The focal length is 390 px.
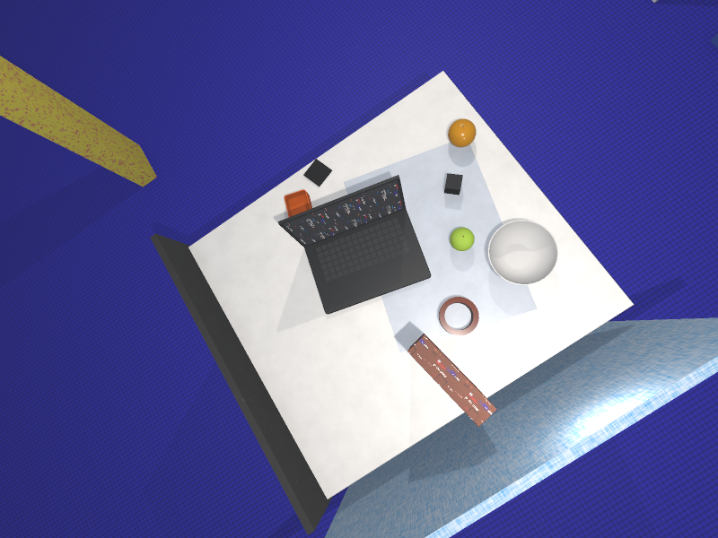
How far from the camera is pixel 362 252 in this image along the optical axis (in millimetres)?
1169

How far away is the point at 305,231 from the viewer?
110.1cm

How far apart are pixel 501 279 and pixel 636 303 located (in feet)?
3.105

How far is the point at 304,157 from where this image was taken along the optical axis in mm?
1991

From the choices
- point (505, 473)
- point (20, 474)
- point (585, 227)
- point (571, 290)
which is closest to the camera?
point (505, 473)

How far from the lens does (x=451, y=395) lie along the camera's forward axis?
2.716ft

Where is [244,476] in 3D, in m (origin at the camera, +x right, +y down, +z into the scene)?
(-0.527, 0.956, 1.805)

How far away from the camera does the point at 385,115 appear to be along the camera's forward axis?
4.054 ft

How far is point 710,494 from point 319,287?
171.7 cm

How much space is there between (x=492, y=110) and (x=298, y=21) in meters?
1.151

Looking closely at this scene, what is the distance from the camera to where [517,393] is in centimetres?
115.1

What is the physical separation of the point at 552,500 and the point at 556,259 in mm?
1150

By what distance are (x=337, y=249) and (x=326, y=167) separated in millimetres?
271

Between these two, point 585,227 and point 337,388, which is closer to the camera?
point 337,388

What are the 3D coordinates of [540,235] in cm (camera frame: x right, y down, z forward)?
(49.7, -9.2, 107.2)

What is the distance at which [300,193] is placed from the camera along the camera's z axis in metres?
1.221

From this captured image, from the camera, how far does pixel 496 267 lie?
1.087m

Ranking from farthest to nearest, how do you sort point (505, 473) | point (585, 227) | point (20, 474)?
point (20, 474), point (585, 227), point (505, 473)

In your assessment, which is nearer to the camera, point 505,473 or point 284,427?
point 505,473

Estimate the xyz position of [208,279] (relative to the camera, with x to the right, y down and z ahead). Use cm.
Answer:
(-47.9, 3.3, 125.0)

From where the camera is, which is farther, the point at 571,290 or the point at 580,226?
the point at 580,226

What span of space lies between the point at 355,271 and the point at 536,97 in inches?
53.41

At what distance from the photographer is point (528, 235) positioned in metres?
1.094
